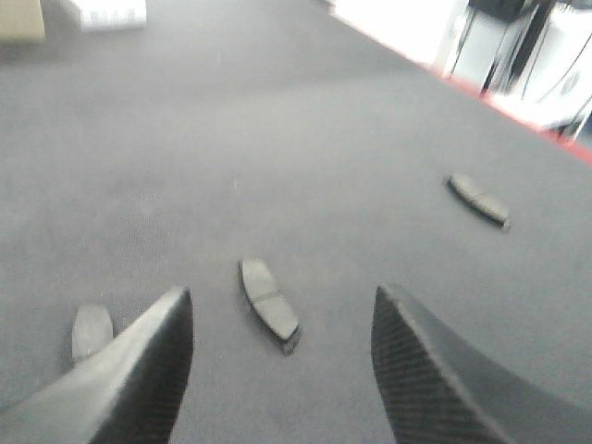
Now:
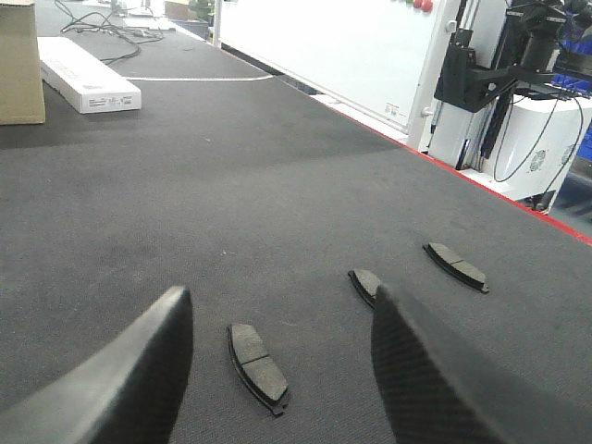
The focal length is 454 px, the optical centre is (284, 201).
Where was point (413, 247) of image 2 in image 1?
[434, 179]
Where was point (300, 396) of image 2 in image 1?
[311, 333]
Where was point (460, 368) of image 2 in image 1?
on the gripper
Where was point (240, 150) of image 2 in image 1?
[253, 71]
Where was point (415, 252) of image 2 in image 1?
[436, 184]
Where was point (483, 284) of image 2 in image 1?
[505, 219]
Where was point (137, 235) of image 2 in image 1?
[144, 164]
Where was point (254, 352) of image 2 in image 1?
[266, 289]
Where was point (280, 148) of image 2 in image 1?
[295, 69]
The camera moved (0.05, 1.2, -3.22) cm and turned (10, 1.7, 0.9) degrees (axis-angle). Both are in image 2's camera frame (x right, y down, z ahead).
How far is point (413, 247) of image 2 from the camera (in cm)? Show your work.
Same point in image 1: (434, 179)
Lens distortion: small
Corrected for the turn = (434, 179) rotated by (-10, -1.7, -0.9) degrees = (420, 256)
Disparity in y = 256 - 247 = 9 px, too small to triangulate
Depth ≈ 70.6 cm
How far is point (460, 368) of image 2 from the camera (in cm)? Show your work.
Same point in image 1: it moves with the camera, so can't triangulate
Depth ≈ 8.4 cm
